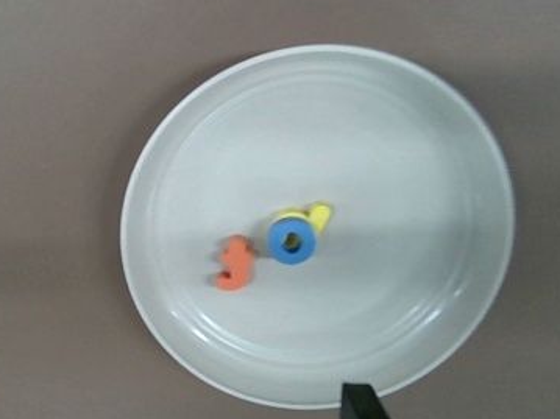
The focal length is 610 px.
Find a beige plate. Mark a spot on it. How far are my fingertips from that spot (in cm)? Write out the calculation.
Where the fingertips would meet: pixel (168, 396), depth ≈ 16.4 cm
Beige plate: pixel (376, 134), depth ≈ 30.7 cm
Forward = object depth - fingertip depth = 30.7 - 16.4 = 14.3 cm
Right of the fingertips ≈ 9.7 cm
Down from the fingertips ≈ -8.1 cm
Distance = √(forward² + right² + down²) = √(14.3² + 9.7² + (-8.1)²) = 19.1 cm
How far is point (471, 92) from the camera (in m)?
0.309
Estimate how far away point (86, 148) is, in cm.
32.0
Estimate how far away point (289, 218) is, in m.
0.314
